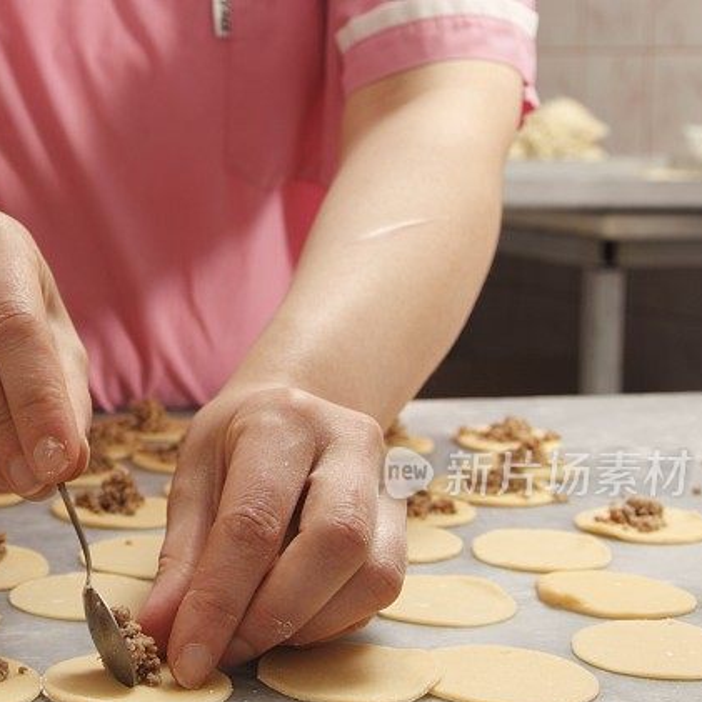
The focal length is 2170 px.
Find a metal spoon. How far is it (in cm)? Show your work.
Location: (100, 614)
Opposite edges: (60, 482), (130, 687)
Size in the image = √((130 - 60)² + (687 - 482)²) = 217 px
Actual size ≈ 9.1 cm
Depth = focal length · actual size / size in the image = 2170 · 9.1 / 217 = 91.0 cm
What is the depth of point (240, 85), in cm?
135.3
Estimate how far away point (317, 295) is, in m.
1.097
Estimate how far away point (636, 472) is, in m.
1.243
